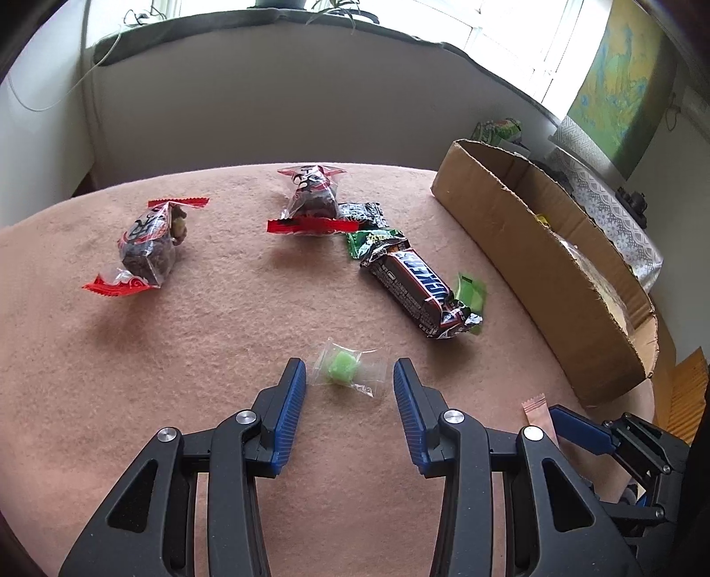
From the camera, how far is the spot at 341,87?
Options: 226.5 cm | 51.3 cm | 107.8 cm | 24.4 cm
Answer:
51.3 cm
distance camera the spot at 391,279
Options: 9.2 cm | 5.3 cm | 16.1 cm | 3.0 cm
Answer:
16.1 cm
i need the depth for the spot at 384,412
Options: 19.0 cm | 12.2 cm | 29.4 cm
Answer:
12.2 cm
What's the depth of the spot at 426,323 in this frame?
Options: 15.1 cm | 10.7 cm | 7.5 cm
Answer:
15.1 cm
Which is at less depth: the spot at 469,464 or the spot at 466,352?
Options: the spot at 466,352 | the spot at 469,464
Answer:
the spot at 469,464
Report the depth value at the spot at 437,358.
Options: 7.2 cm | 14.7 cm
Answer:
14.7 cm
